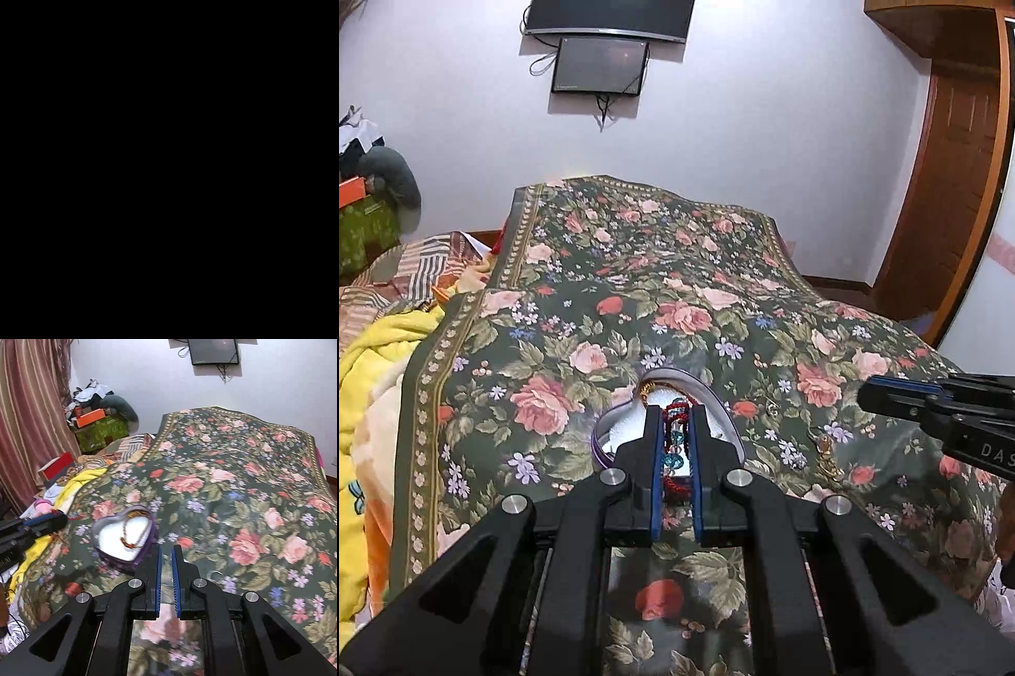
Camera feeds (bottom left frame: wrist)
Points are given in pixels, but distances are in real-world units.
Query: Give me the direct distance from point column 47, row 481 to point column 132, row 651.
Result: 48.6 inches
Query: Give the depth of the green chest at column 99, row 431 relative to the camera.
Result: 54.2 inches
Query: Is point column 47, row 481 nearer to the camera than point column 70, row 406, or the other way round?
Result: Point column 47, row 481
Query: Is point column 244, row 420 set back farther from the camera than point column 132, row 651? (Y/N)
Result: Y
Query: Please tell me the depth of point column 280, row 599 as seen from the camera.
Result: 4.7 inches
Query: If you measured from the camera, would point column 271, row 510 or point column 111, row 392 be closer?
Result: Point column 271, row 510
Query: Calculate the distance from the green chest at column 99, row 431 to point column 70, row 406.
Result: 26.2 inches
